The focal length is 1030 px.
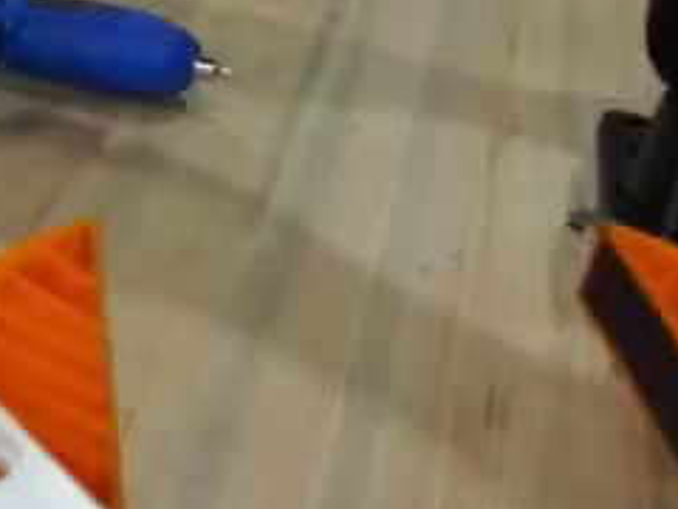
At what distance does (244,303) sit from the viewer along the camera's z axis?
0.43m

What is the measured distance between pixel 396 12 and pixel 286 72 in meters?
0.13

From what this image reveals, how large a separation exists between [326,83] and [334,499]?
297mm

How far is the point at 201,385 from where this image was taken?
39.2 cm

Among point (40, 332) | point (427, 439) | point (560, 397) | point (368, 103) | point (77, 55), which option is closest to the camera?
point (40, 332)

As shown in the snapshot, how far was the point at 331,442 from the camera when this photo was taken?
386 mm

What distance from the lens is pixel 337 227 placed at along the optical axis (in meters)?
0.49

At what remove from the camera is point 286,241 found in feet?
1.55

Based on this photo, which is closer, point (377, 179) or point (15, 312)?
point (15, 312)

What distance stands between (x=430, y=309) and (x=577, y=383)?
6.3cm

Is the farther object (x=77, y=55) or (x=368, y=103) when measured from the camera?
(x=368, y=103)

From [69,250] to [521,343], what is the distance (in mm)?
307

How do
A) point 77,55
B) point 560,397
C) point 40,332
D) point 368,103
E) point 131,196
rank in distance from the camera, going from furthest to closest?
point 368,103 > point 77,55 > point 131,196 > point 560,397 > point 40,332

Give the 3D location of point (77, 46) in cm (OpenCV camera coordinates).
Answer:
(-13.4, -10.8, 51.8)

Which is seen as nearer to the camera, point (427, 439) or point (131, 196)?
point (427, 439)

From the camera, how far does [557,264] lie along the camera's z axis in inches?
19.90

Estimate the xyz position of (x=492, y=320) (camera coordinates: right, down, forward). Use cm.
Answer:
(6.2, 2.7, 46.1)

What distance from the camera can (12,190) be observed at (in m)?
0.46

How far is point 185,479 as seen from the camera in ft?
1.17

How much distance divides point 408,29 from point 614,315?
501 mm

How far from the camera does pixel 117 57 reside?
1.695ft

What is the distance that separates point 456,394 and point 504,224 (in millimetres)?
126

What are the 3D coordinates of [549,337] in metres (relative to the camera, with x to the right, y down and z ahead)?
(0.085, 0.034, 0.461)
